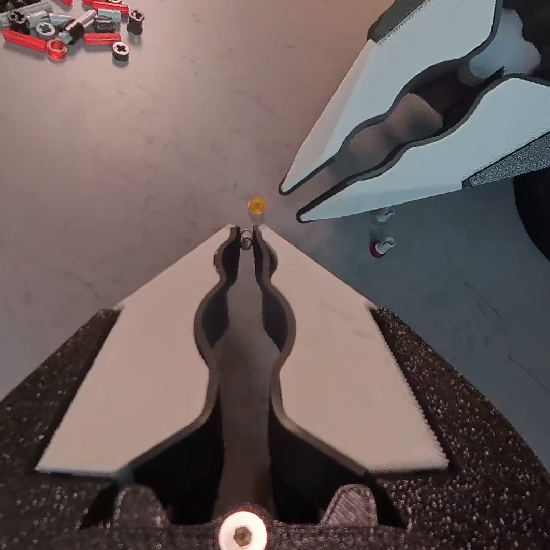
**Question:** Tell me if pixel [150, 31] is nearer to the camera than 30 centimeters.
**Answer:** Yep

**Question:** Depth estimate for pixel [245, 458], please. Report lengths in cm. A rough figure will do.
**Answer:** Roughly 15 centimeters

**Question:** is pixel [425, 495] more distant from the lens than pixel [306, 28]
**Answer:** Nope

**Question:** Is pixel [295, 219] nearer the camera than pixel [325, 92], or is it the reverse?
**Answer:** Pixel [295, 219]

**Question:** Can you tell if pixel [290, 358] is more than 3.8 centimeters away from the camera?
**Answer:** Yep

